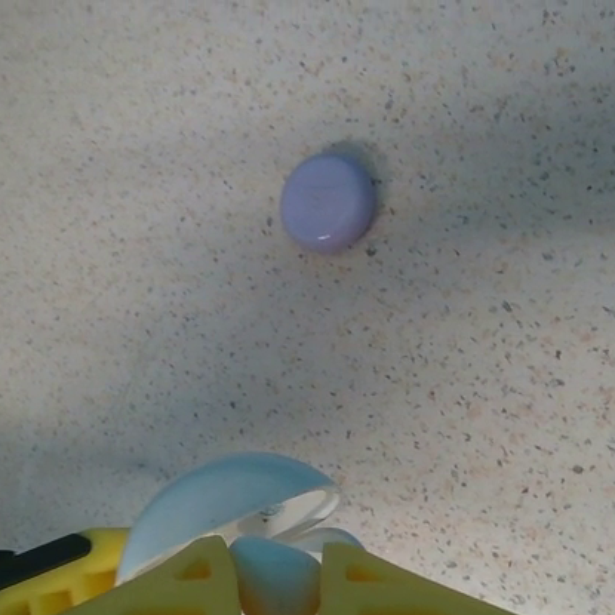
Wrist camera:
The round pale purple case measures 0.05 m across.
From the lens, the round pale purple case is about 0.28 m away.
